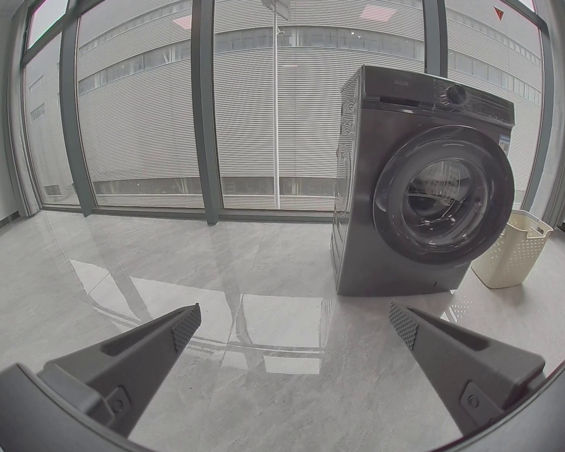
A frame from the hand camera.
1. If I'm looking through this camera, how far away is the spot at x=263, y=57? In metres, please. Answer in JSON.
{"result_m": 0.977}
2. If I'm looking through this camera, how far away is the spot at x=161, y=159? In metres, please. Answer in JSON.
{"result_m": 1.351}
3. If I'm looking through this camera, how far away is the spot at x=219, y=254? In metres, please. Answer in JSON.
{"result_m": 1.106}
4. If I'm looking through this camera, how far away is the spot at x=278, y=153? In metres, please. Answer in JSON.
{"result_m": 1.270}
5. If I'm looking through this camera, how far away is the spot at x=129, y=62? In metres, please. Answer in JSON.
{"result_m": 0.983}
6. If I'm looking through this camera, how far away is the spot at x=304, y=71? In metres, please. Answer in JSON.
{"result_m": 1.001}
